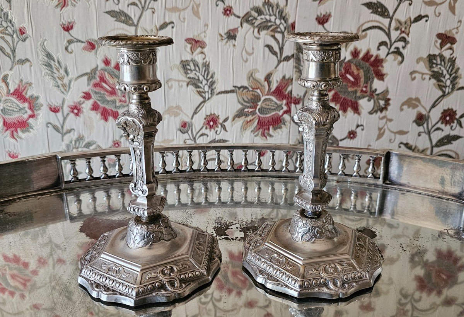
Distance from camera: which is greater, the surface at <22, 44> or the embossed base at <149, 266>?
the surface at <22, 44>
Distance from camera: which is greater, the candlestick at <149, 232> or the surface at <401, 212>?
the surface at <401, 212>
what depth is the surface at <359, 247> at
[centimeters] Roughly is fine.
62 centimeters
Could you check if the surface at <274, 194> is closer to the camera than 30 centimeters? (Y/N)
N
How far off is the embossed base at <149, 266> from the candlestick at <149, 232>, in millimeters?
33 millimeters
